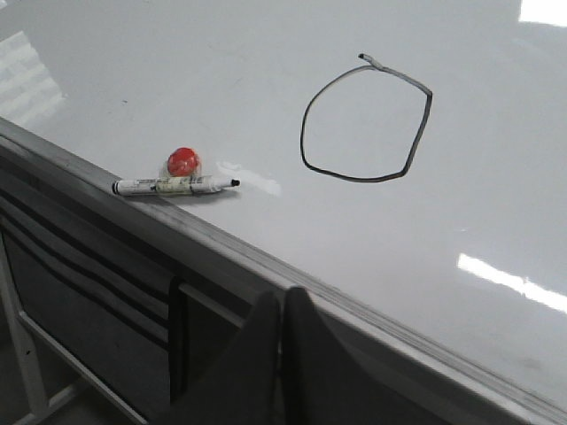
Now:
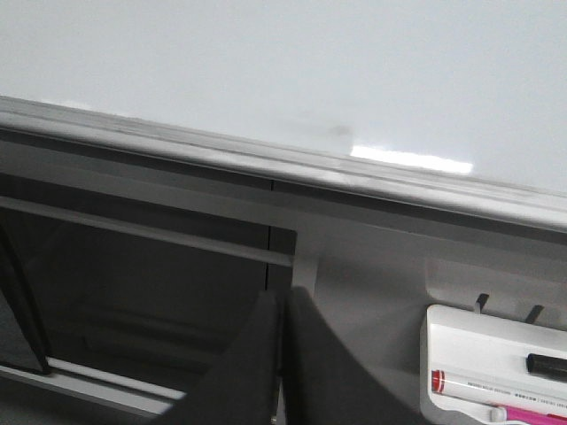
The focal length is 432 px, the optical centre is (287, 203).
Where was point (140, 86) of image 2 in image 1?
[345, 261]
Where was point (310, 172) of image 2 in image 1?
[491, 394]
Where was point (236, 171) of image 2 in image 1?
[415, 365]
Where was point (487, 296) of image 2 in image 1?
out of view
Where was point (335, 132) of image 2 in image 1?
[525, 362]
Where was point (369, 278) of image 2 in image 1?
out of view
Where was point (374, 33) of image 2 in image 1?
out of view
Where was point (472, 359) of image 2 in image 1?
out of view
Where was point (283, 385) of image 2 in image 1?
on the gripper
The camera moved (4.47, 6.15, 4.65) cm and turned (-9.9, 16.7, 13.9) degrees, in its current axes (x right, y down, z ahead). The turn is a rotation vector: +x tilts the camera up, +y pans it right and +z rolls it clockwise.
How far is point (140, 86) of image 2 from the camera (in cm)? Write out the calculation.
In image 1: (345, 261)
Lens distortion: small
Without the rotation = (345, 261) rotated by (9.9, -16.7, -13.9) degrees = (222, 186)
Parallax in y = 186 − 86 = 100 px
Pixels from centre = 186 − 203 = -17 px
Depth = (focal length × move down − pixels from centre × move ahead) / parallax = (432 × 6.15 − (-17) × 4.65) / 100 = (2656.8 − (-79.05)) / 100 = 2735.85 / 100 = 27.4 cm
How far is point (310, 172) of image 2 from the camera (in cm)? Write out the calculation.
In image 1: (491, 394)
Lens distortion: small
Without the rotation = (491, 394) rotated by (9.9, -16.7, -13.9) degrees = (372, 265)
Parallax in y = 265 − 172 = 93 px
Pixels from centre = 265 − 203 = 62 px
Depth = (focal length × move down − pixels from centre × move ahead) / parallax = (432 × 6.15 − 62 × 4.65) / 93 = (2656.8 − 288.3) / 93 = 2368.5 / 93 = 25.5 cm
